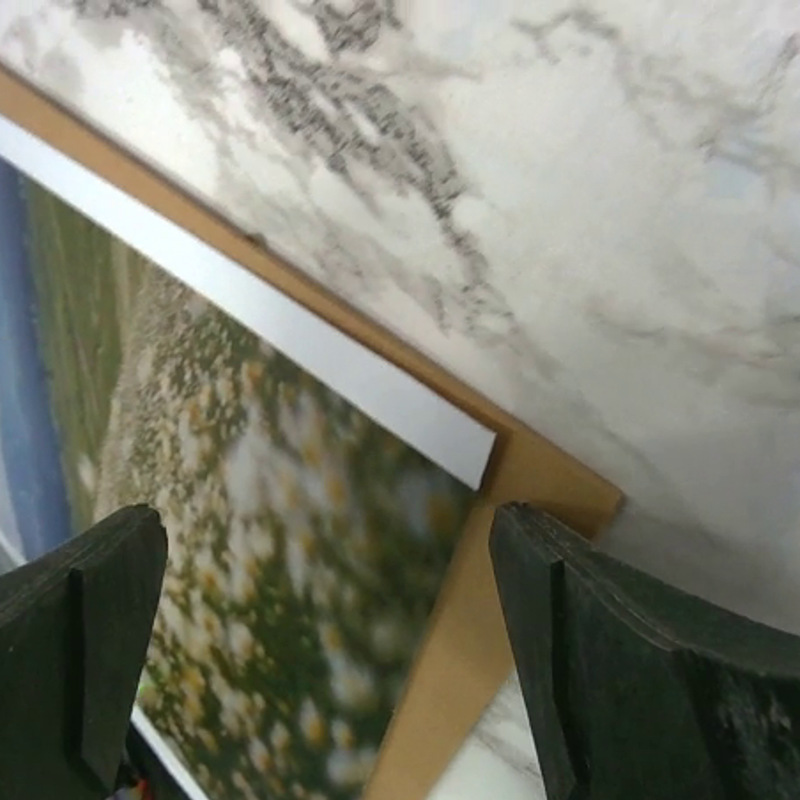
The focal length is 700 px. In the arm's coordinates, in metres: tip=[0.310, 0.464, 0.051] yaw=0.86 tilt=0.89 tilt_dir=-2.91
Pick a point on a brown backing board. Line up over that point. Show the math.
Brown backing board: pixel (464, 662)
Where the gripper would land: (414, 476)
Gap right in the image ≈ 0.016 m
Gap up in the image ≈ -0.048 m
Image right, in the arm's axes = (cos(yaw), sin(yaw)) = (cos(0.86), sin(0.86)) = (0.652, 0.758)
Image up, in the arm's axes = (-sin(yaw), cos(yaw)) = (-0.758, 0.652)
Move = gap right × image right + gap up × image up = 0.016 × (0.652, 0.758) + (-0.048) × (-0.758, 0.652) = (0.047, -0.019) m
New position = tip + move = (0.310, 0.464) + (0.047, -0.019) = (0.357, 0.445) m
Distance to move = √(0.047² + (-0.019)²) = 0.051 m
Lined up before the move (within 0.02 m)? 0.051 ≥ 0.02, so no
